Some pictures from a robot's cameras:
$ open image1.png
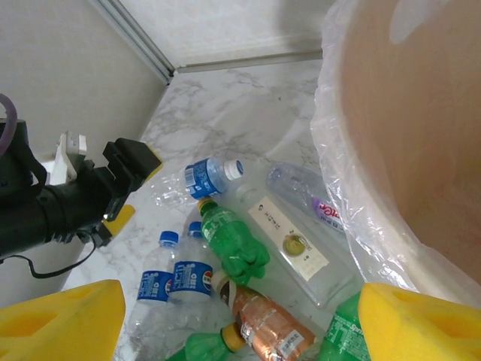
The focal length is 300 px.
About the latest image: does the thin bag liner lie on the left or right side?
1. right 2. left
1. right
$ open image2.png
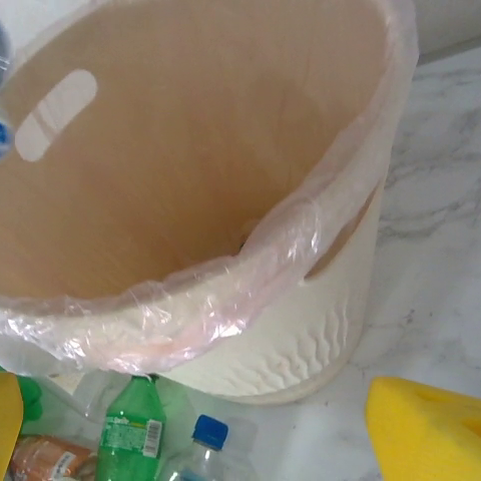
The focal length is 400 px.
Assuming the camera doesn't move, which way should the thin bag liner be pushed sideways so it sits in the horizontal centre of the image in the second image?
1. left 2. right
2. right
